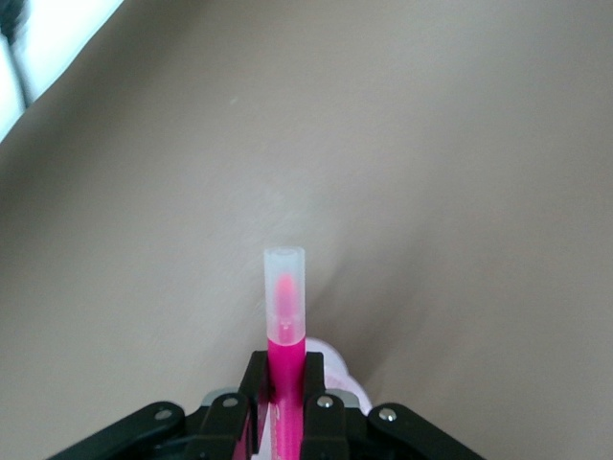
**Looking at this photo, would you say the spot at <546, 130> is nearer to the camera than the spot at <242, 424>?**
Nope

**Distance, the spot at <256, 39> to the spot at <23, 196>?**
Roughly 25.3 cm

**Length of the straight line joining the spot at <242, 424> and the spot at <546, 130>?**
Roughly 38.2 cm

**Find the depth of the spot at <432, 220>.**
Roughly 34.0 cm

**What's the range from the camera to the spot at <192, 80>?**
Roughly 34.1 cm

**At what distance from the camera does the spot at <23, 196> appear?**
Roughly 32.4 cm

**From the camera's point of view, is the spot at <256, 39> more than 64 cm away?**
Nope

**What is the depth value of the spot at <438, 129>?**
Roughly 34.9 cm

